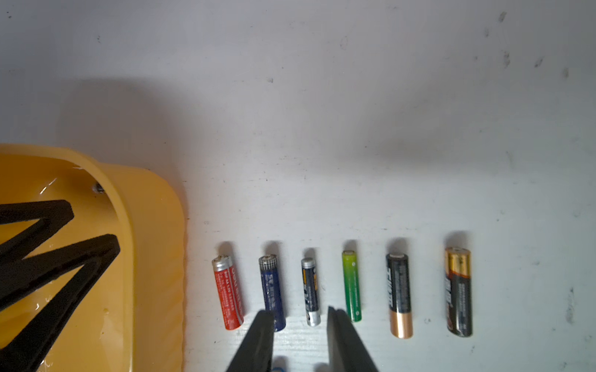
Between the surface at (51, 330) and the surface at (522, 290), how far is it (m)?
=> Approx. 0.258 meters
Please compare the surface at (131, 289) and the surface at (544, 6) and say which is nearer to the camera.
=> The surface at (131, 289)
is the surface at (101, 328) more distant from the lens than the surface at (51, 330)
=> Yes
